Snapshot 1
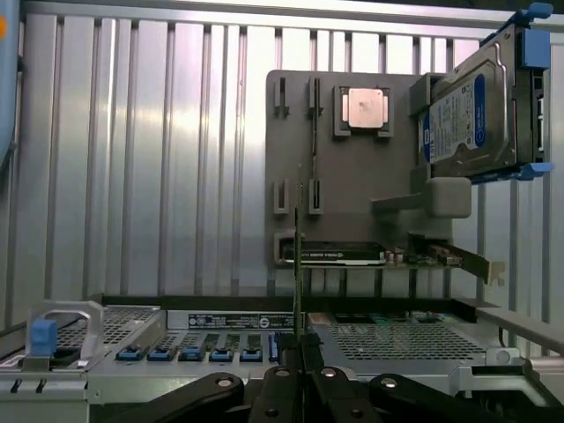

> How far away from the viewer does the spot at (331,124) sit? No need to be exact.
It's 380 millimetres away.
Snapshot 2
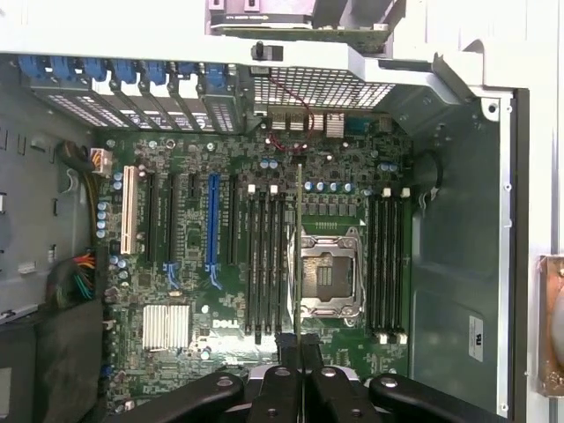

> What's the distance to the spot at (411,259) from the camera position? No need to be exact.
Approximately 363 millimetres.
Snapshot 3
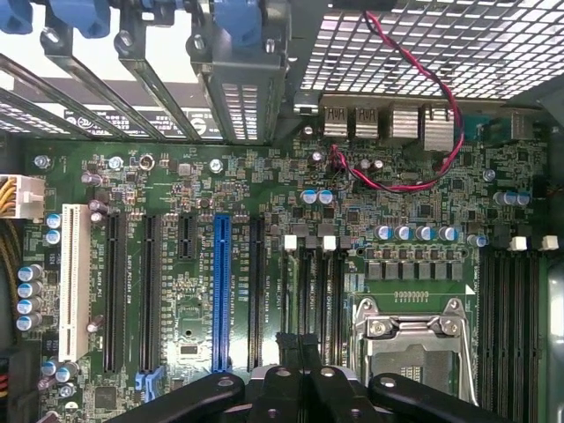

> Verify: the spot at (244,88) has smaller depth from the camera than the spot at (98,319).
yep
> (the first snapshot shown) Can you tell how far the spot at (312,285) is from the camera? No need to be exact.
Somewhere near 384 millimetres.
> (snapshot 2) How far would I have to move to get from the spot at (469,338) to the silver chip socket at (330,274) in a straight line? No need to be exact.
Just about 137 millimetres.
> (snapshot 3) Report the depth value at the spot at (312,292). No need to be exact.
Around 212 millimetres.
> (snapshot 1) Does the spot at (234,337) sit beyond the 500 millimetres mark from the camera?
nope
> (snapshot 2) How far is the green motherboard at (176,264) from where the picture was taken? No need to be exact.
It's roughly 348 millimetres from the lens.
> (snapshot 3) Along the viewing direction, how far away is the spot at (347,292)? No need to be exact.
The depth is 215 millimetres.
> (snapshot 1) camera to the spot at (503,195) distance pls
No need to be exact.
Roughly 401 millimetres.
